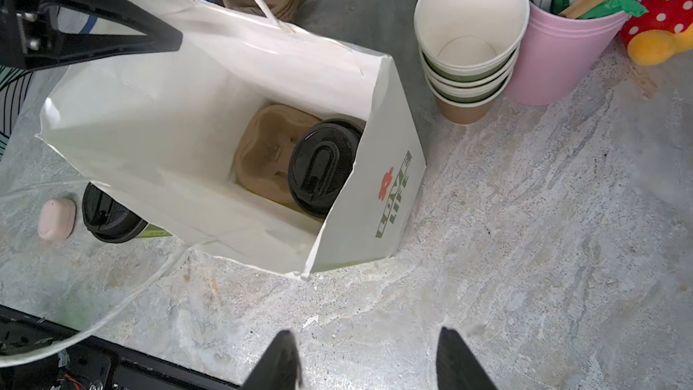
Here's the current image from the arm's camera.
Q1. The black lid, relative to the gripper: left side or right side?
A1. left

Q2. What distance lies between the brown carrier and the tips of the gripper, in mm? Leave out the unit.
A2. 317

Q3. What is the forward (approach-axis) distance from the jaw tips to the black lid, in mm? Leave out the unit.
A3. 206

